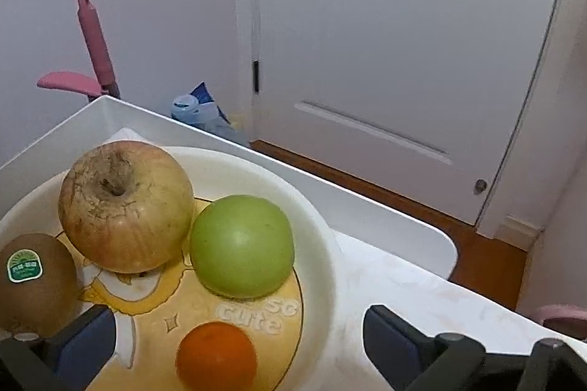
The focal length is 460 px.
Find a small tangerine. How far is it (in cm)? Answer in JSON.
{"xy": [216, 359], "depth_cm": 18.9}
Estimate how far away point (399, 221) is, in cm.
24.4
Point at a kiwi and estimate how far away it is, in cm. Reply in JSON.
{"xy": [30, 284], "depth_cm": 20.8}
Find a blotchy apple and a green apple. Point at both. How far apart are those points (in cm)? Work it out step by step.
Blotchy apple: at (126, 206), depth ≈ 21.8 cm
Green apple: at (243, 245), depth ≈ 21.8 cm
Gap across the image ≈ 5.9 cm
Depth gap = 21.8 − 21.8 = 0.0 cm
Total distance = √(gap across the image² + depth gap²) = √(5.9² + 0.0²) = 5.9 cm
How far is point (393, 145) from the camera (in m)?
1.24
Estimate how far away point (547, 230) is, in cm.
103.1
